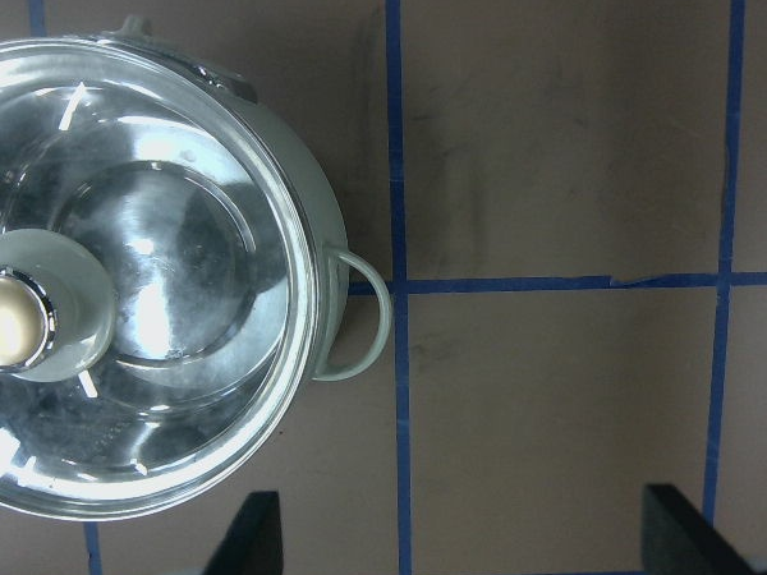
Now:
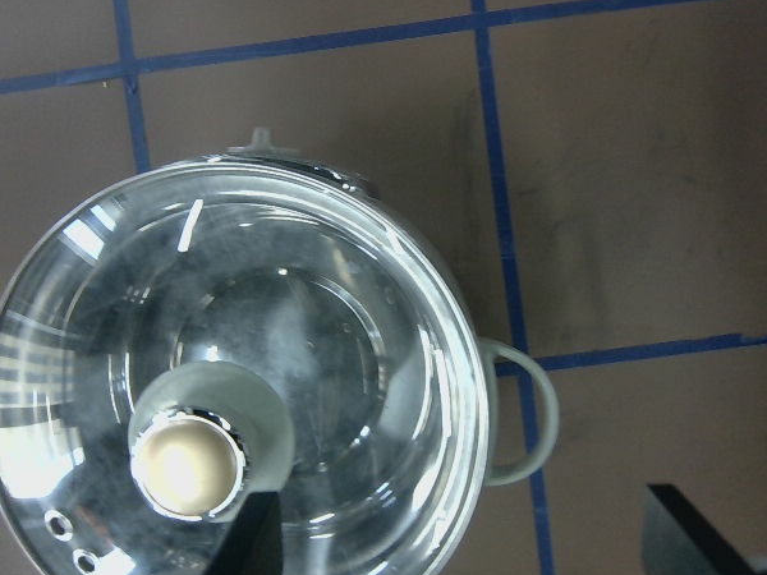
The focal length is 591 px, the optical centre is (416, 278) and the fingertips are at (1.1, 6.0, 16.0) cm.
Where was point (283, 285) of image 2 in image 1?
[163, 181]
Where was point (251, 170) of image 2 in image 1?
[114, 54]
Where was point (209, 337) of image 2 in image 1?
[85, 223]
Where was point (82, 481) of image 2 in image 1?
out of view
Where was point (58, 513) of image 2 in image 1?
out of view
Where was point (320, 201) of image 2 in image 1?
[186, 96]
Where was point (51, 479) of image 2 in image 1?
out of view
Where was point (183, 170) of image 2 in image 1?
[47, 43]
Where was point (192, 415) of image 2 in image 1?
[11, 276]
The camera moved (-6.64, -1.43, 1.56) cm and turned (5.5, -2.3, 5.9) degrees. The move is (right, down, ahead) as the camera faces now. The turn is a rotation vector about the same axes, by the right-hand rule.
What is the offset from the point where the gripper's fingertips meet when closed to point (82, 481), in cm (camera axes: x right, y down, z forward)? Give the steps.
Same point in image 1: out of view, so can't triangulate
Depth by eye ≈ 29.9 cm
Right of the camera = (x − centre x) × depth ÷ focal length = (82 − 416) × 29.9 ÷ 591 = -16.9 cm
Down from the camera = (y − centre y) × depth ÷ focal length = (481 − 278) × 29.9 ÷ 591 = 10.3 cm
From the fingertips = (right, down, depth) − fingertips = (-16.9, 10.3, 29.9) − (1.1, 6.0, 16.0) = (-18.0, 4.3, 13.9) cm
Between the fingers? no
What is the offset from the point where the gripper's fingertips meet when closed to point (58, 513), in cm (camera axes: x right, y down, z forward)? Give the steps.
Same point in image 1: out of view, so can't triangulate
Depth by eye ≈ 28.7 cm
Right of the camera = (x − centre x) × depth ÷ focal length = (58 − 416) × 28.7 ÷ 591 = -17.4 cm
Down from the camera = (y − centre y) × depth ÷ focal length = (513 − 278) × 28.7 ÷ 591 = 11.4 cm
From the fingertips = (right, down, depth) − fingertips = (-17.4, 11.4, 28.7) − (1.1, 6.0, 16.0) = (-18.5, 5.4, 12.7) cm
Between the fingers? no
